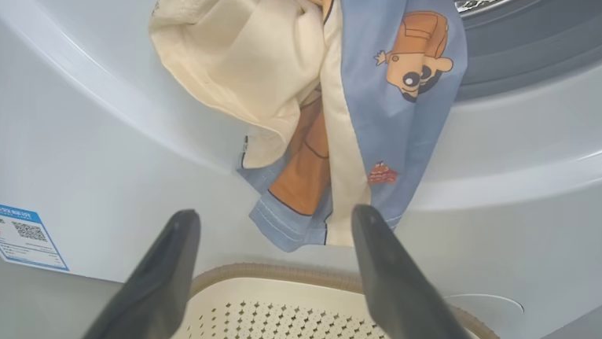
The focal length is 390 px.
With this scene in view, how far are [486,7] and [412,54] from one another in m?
0.077

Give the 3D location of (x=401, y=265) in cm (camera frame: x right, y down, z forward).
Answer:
(2.1, 2.0, 8.0)

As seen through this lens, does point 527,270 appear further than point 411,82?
Yes

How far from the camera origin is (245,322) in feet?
1.189

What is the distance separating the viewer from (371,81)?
0.182 metres

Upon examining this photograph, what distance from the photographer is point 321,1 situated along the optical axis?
0.185 m

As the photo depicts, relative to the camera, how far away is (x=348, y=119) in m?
0.187

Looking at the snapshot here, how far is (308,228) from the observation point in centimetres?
23.8

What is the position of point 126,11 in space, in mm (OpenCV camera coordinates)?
(-92, -83, 193)

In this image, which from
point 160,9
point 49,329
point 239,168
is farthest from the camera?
point 49,329

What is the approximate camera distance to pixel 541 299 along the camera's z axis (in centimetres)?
35.3

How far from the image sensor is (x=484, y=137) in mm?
241

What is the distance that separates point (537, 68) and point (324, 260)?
8.16 inches

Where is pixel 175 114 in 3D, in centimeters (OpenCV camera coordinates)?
(-8.0, -3.5, 24.0)

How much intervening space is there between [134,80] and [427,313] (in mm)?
211

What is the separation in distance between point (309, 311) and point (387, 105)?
0.757 feet

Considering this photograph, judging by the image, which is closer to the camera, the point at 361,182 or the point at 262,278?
the point at 361,182

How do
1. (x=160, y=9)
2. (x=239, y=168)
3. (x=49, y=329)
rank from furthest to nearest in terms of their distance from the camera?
(x=49, y=329)
(x=239, y=168)
(x=160, y=9)

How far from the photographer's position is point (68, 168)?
26.5 centimetres

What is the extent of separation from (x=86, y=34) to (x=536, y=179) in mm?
286

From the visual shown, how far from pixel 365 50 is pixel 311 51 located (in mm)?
26

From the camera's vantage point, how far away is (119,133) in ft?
0.776

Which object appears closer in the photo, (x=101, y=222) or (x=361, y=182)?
(x=361, y=182)
